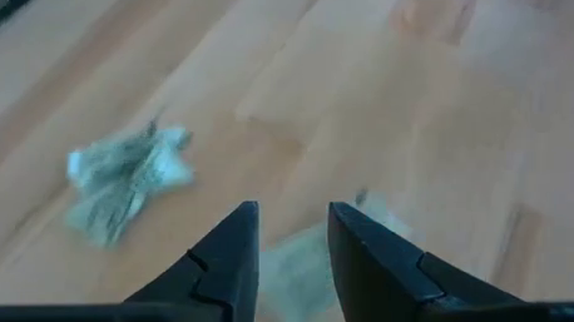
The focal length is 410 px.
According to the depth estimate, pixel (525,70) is 21.0 cm from the camera.
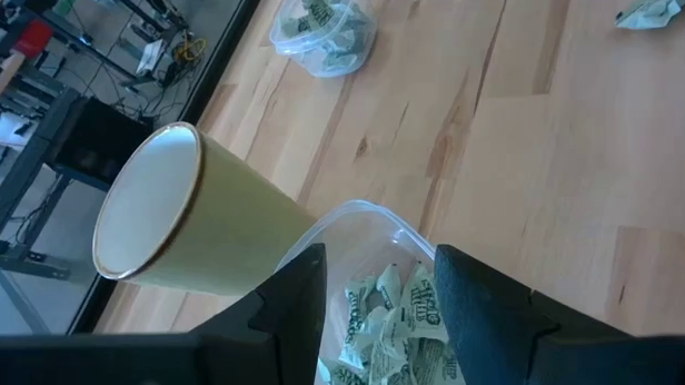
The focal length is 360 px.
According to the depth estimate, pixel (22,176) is 217.0 cm from the camera.
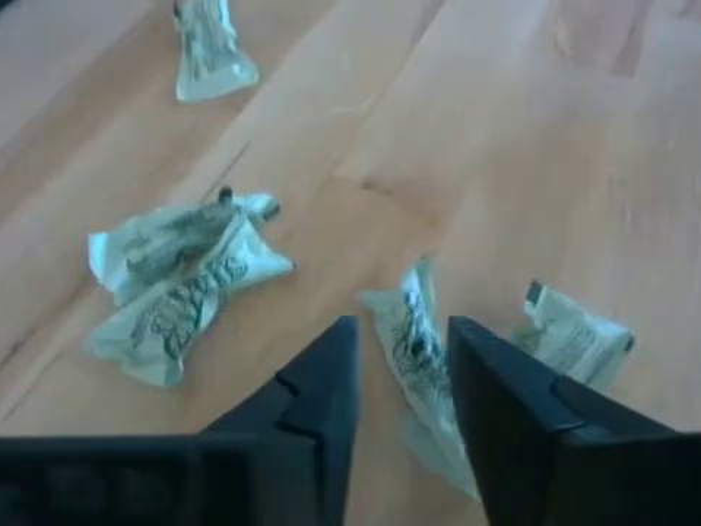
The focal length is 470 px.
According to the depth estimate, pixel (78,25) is 21.7 cm from the camera.
